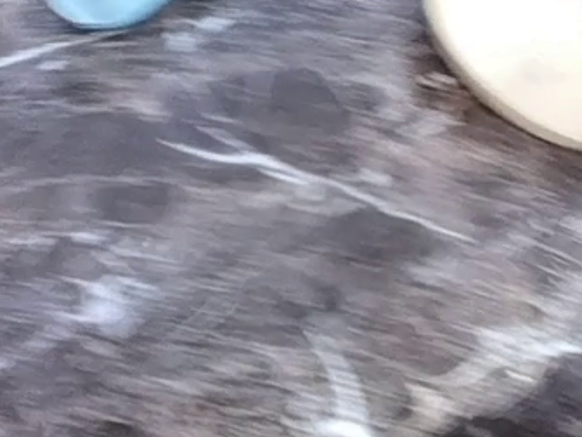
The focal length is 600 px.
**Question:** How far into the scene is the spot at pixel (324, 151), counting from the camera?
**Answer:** About 0.328 metres.

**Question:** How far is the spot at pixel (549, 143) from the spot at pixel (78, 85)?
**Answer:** About 0.305 metres.

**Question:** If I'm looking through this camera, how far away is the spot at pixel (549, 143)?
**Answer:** About 0.379 metres.

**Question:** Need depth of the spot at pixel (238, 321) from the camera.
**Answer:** About 0.265 metres.

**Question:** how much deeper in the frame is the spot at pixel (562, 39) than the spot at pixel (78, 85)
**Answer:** About 0.130 metres.

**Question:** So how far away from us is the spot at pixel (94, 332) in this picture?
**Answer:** About 0.246 metres.

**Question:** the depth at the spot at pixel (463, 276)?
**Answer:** About 0.306 metres.

